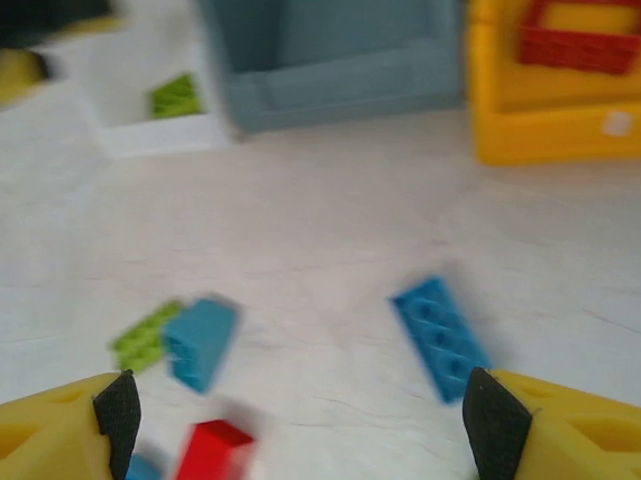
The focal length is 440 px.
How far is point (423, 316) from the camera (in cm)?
24.4
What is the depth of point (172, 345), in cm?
29.3
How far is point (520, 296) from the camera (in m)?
0.246
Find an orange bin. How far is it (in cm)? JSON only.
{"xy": [534, 126], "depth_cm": 22.6}
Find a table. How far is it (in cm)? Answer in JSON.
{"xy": [332, 215], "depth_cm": 30.5}
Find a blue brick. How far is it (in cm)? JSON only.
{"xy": [439, 337], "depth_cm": 23.7}
